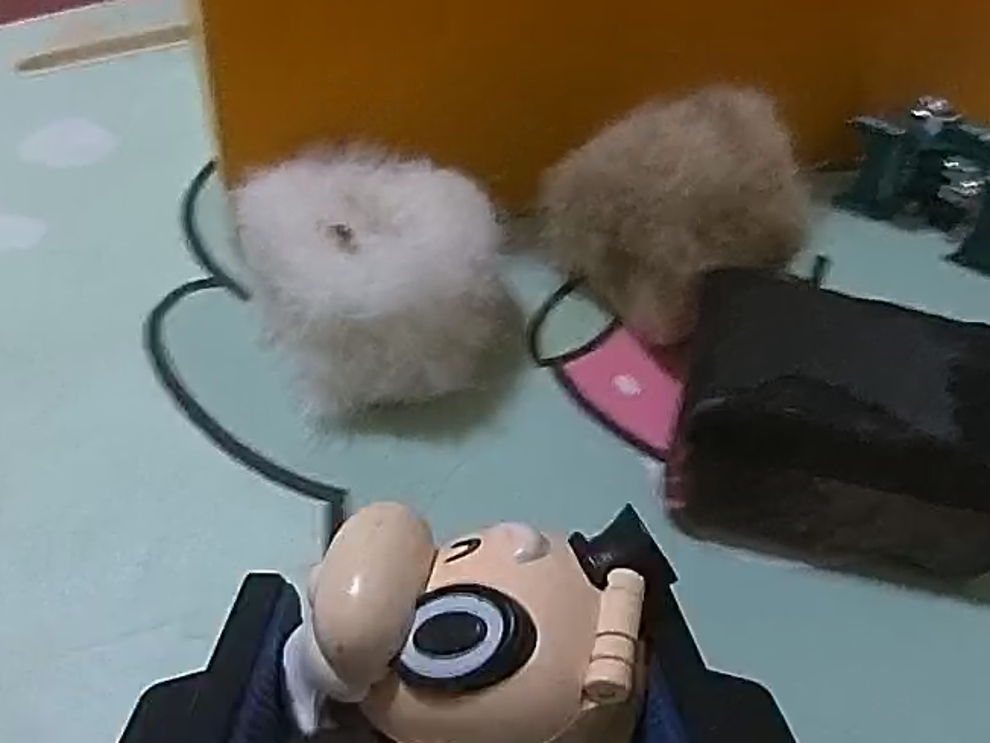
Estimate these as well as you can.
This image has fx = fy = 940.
Q: Nudge the white fur ball located at <374, 287> a little leftward in the picture: are the brown fur ball located at <677, 204> and the white fur ball located at <374, 287> then further apart or closer together?
a) further apart b) closer together
A: a
Q: If sunlight bounced off a mirror at the white fur ball located at <374, 287> and landed on the brown fur ball located at <677, 204>, which way in the frame would the reflected light travel, left or right?
a) right b) left
A: a
Q: Sweeping upward from the bottom border of the picture, would the white fur ball located at <374, 287> be reached before the cartoon figure keychain located at <480, 660>?
a) yes b) no
A: b
